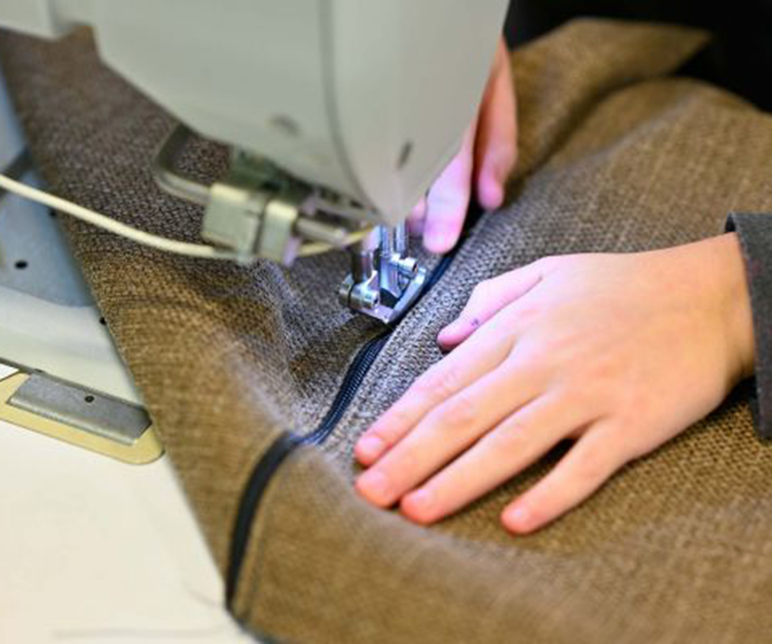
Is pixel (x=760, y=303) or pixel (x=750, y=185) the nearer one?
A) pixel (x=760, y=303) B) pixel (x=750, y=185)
A) pixel (x=760, y=303)
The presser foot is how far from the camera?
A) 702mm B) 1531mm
A) 702mm
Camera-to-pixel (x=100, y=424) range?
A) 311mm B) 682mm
B) 682mm
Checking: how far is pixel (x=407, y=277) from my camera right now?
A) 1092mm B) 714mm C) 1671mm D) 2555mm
B) 714mm
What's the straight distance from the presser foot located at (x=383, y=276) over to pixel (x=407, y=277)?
16mm
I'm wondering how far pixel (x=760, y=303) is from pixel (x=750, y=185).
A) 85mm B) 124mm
B) 124mm
